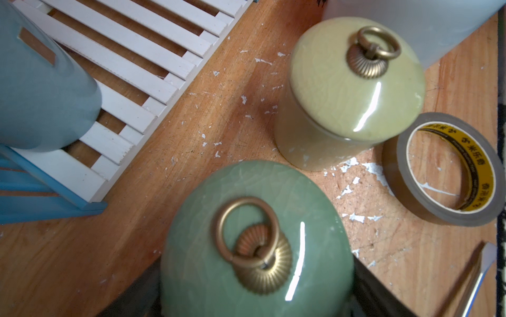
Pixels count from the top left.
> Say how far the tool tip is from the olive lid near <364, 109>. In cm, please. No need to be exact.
9 centimeters from the fingertips.
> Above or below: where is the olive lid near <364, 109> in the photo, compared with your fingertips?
In the photo, the olive lid near <364, 109> is above the fingertips.
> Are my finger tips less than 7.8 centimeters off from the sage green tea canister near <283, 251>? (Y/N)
Y
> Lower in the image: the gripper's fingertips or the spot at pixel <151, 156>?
The gripper's fingertips are lower in the image.
